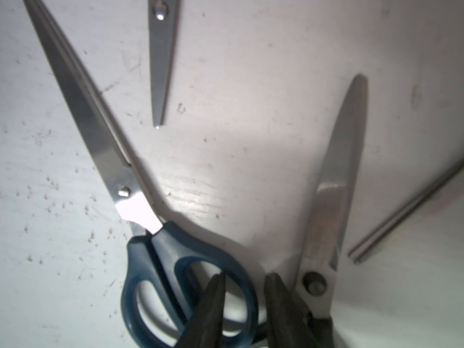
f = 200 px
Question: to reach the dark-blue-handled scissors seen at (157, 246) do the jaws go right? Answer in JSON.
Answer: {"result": false}

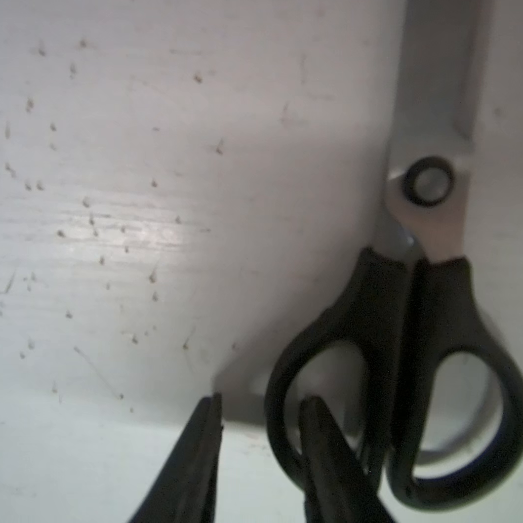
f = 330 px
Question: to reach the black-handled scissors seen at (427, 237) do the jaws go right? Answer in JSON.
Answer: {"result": true}

